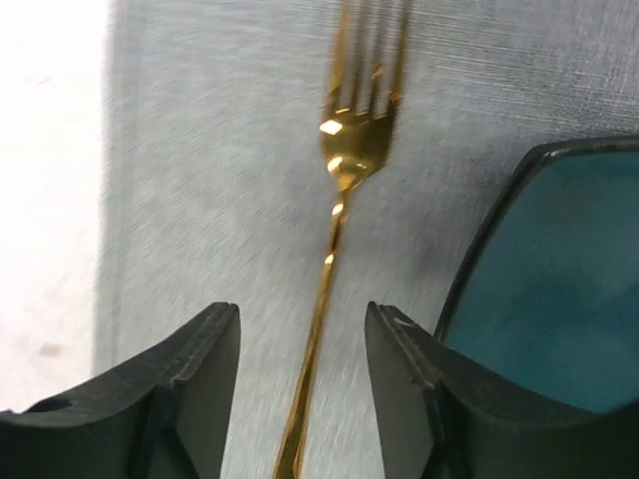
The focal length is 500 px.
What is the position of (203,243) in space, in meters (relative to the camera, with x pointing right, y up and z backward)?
(-0.045, -0.002, -0.190)

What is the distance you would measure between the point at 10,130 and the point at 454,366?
0.623ft

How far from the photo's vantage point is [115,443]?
0.055 metres

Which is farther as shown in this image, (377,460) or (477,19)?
(377,460)

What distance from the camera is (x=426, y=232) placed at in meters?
0.170

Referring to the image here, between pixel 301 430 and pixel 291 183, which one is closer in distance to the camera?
pixel 291 183

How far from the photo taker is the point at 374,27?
152 millimetres

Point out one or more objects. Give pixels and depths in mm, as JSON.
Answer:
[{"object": "fork", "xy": [343, 194], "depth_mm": 172}, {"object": "plate", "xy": [584, 284], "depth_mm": 156}]

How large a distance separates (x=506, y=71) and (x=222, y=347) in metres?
0.114

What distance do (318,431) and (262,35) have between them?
0.510ft

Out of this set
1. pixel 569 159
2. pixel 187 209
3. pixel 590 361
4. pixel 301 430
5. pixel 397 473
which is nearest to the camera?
pixel 397 473

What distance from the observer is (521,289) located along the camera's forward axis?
161mm

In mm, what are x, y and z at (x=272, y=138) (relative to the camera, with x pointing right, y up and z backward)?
(-16, 35, -170)

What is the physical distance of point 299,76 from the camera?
0.162 meters

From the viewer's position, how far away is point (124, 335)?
21.4cm

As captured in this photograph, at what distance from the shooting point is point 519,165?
15.3cm

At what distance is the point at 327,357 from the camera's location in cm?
19.5

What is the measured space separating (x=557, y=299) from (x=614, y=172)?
0.140ft
